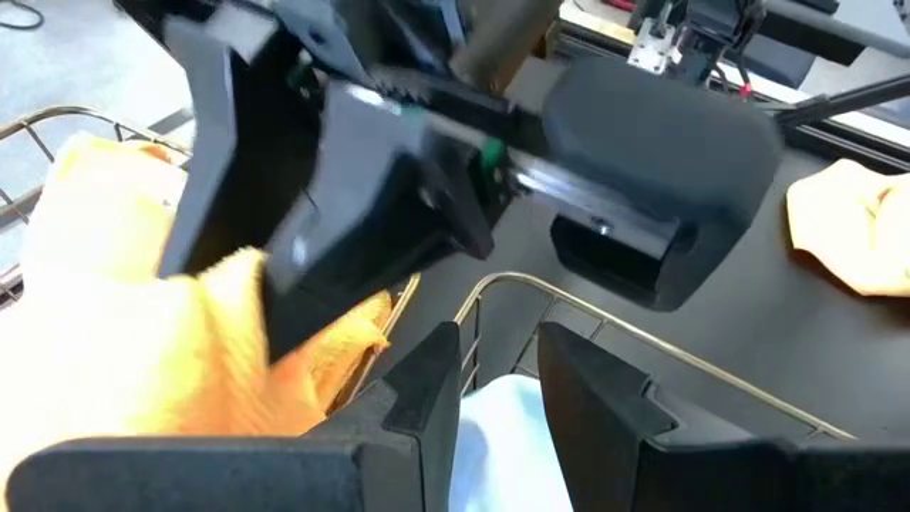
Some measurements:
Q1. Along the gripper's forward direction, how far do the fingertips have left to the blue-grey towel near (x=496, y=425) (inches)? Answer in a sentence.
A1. Measured along the approach axis, the fingertips are short of the blue-grey towel near (x=496, y=425) by 2.7 inches.

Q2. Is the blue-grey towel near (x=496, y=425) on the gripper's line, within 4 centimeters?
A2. No

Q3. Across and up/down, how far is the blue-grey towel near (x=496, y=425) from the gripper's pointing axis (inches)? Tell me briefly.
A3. Go 0.3 inches right and 3.2 inches down.

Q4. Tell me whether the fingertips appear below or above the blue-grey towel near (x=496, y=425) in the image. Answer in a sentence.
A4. In the image, the fingertips are above the blue-grey towel near (x=496, y=425).

